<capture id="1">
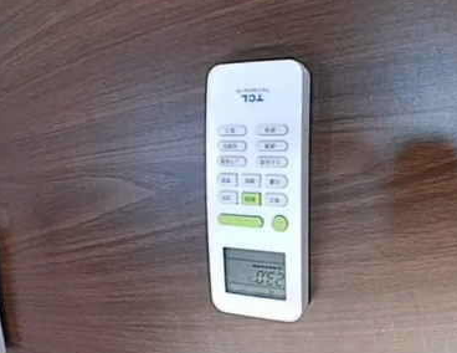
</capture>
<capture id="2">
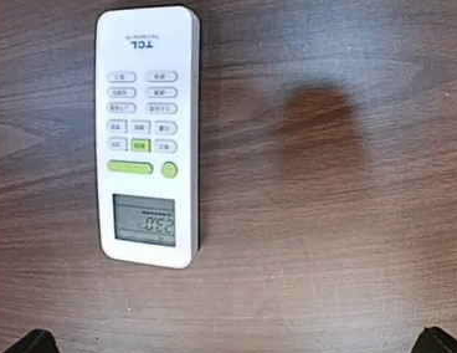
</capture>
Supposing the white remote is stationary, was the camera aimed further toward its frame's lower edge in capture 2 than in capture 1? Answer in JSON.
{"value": "yes"}
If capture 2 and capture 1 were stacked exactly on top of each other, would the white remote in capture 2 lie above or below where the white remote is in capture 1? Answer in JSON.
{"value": "above"}
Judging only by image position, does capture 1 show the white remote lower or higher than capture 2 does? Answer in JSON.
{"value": "lower"}
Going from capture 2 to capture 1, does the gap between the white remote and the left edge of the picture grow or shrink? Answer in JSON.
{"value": "grow"}
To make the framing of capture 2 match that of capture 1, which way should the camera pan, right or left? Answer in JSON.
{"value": "left"}
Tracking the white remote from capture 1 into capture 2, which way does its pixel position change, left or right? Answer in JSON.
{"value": "left"}
